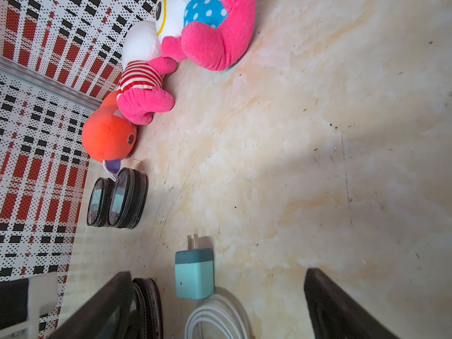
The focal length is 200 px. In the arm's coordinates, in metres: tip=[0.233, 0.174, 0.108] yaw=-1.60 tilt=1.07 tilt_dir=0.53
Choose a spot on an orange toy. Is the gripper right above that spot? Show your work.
Orange toy: pixel (109, 133)
Spot straight below the gripper: (303, 276)
Error right in the image: about -0.301 m
Error up in the image: about 0.217 m
Image right, in the arm's axes = (cos(yaw), sin(yaw)) = (cos(-1.60), sin(-1.60)) = (-0.029, -1.000)
Image up, in the arm's axes = (-sin(yaw), cos(yaw)) = (1.000, -0.029)
Move = error right * image right + error up * image up = -0.301 * (-0.029, -1.000) + 0.217 * (1.000, -0.029) = (0.226, 0.295) m
Target = tip + move = (0.233, 0.174) + (0.226, 0.295) = (0.459, 0.469) m
Distance to move = sqrt(0.226^2 + 0.295^2) = 0.372 m
Lined up (within 0.02 m)? 0.372 >= 0.02, so no
